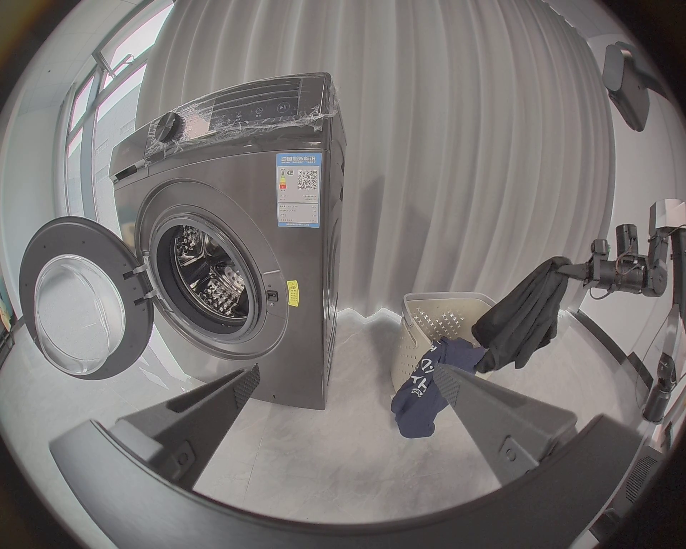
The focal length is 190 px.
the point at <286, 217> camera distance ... 26.7 centimeters
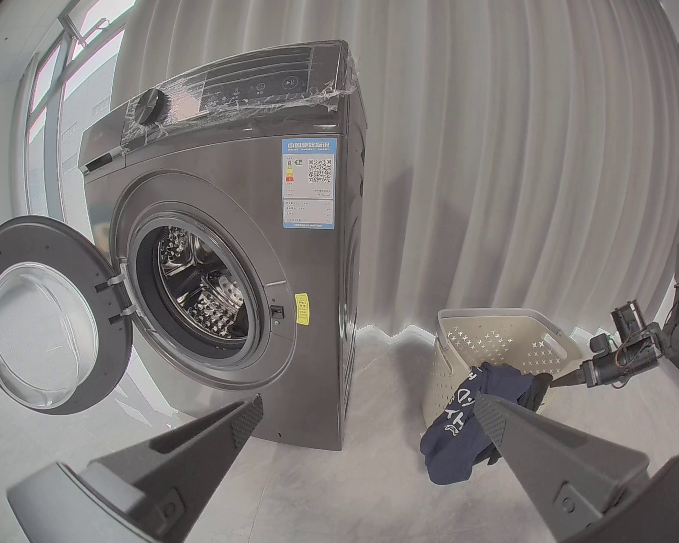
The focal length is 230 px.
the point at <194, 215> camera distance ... 31.6 centimeters
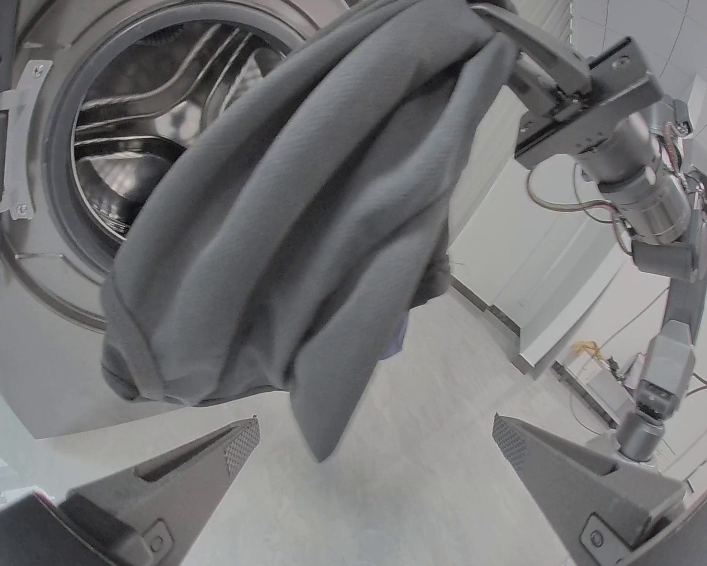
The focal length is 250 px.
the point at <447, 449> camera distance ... 64.4 centimeters
